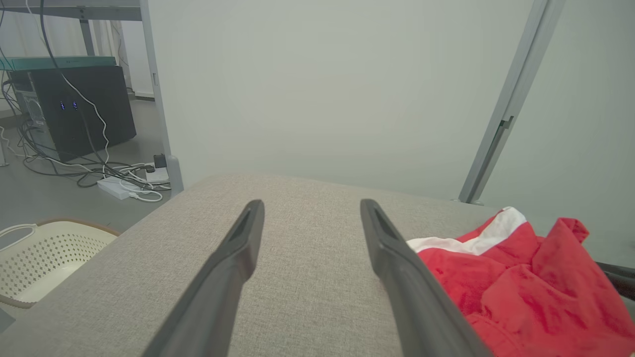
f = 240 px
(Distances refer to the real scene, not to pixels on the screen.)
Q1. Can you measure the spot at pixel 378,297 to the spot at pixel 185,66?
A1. Somewhere around 785 millimeters.

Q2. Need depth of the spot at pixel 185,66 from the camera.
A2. Around 694 millimeters.

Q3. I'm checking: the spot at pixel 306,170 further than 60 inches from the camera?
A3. no

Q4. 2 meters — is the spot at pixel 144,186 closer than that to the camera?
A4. yes

